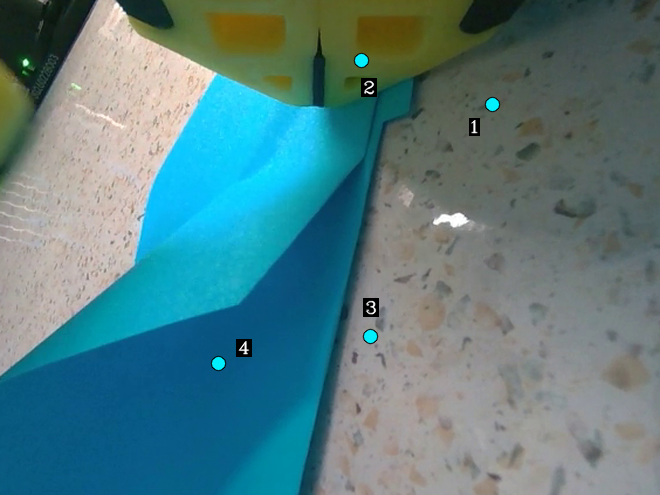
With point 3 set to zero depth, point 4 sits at 2 cm.
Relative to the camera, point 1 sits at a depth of 7 cm.
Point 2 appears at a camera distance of 7 cm.
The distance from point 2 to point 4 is 6 cm.
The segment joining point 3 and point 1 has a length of 4 cm.
